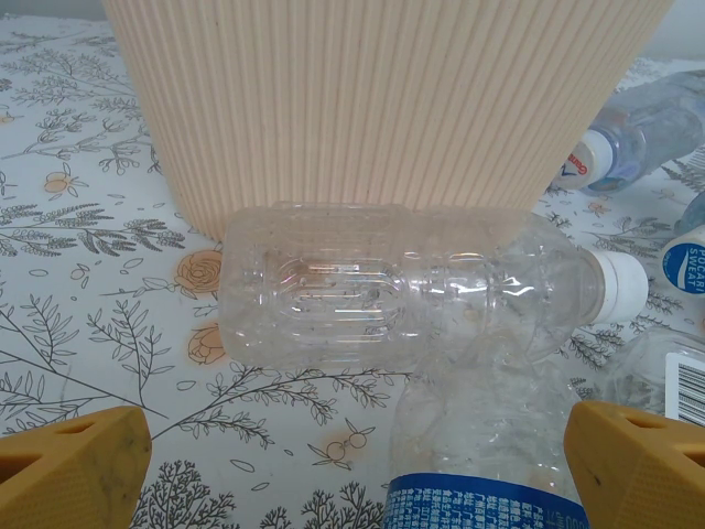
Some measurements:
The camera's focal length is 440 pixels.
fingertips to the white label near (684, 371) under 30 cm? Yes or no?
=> yes
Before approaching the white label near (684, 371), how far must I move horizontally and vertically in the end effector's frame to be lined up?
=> right 11.3 cm; down 2.5 cm
